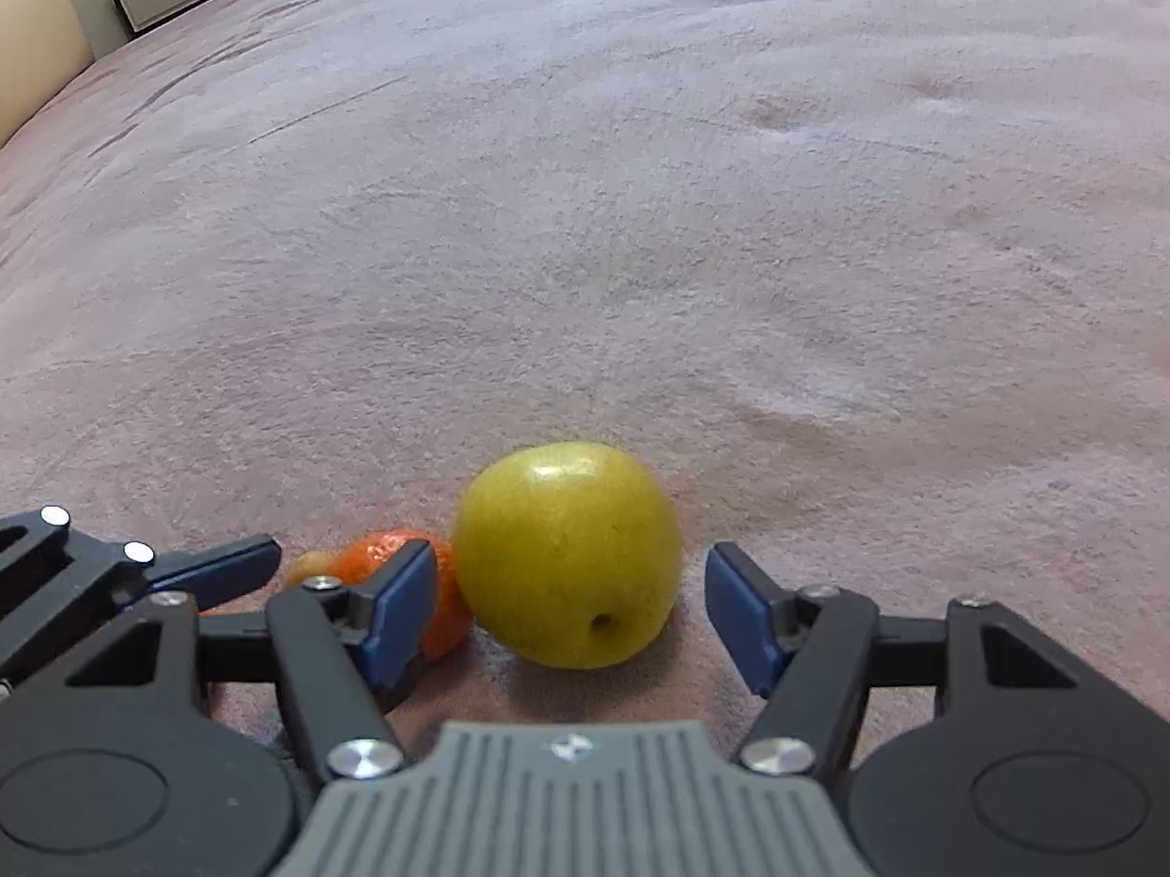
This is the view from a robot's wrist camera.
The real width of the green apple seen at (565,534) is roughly 2.4 inches.
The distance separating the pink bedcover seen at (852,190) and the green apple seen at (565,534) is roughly 9.1 inches.
